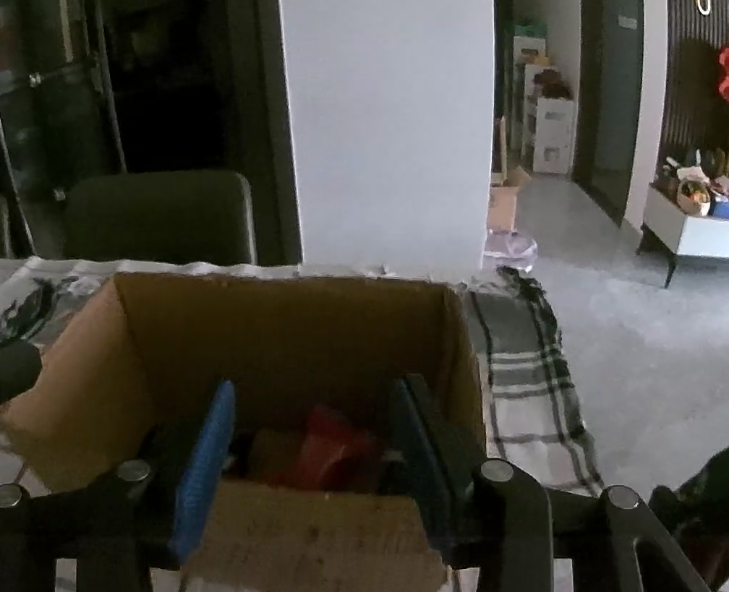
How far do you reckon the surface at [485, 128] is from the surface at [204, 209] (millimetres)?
Around 885 mm.
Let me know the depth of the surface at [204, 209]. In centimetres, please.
Looks like 62.7 cm.
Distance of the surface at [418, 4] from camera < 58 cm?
No.
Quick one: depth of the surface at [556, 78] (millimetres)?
I'd say 2978 mm.
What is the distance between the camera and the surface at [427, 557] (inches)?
The surface at [427, 557] sits about 6.6 in away.
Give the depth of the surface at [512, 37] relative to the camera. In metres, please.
The depth is 3.175 m.
